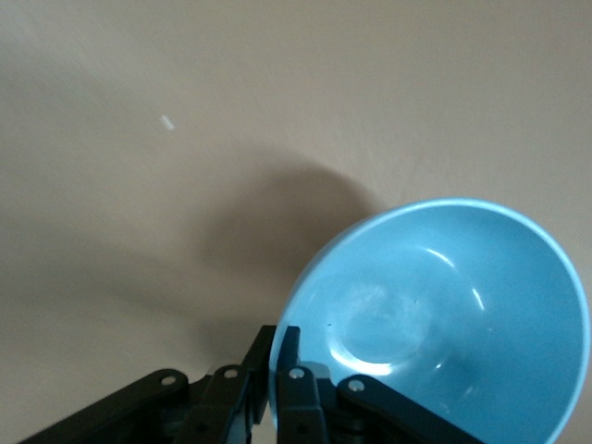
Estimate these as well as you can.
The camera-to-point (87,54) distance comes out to one hundred fifty-five millimetres.
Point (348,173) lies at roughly one hundred ninety-six millimetres from the camera.
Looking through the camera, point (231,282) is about one hundred ninety-two millimetres away.
